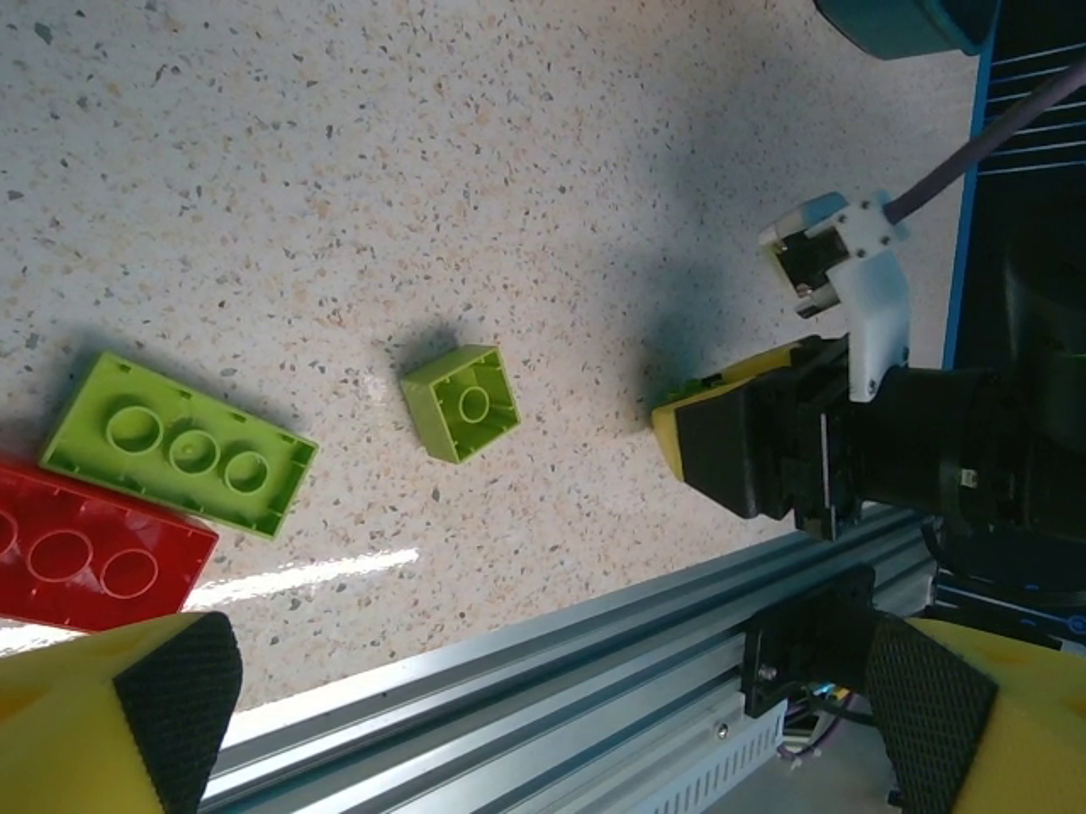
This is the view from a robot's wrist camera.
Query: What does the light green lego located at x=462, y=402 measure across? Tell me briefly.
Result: 1.4 inches wide.
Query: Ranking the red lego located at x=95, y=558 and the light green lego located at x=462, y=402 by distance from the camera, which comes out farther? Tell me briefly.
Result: Probably the light green lego.
